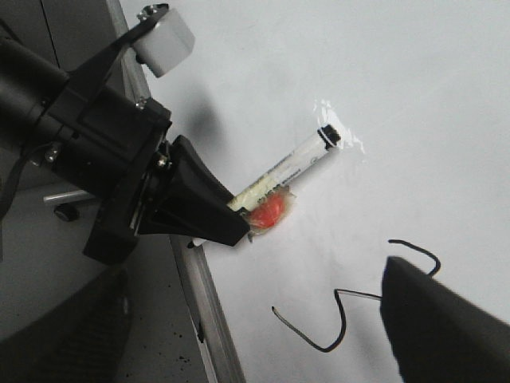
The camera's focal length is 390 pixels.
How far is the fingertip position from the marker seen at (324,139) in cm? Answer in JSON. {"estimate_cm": 14.8}
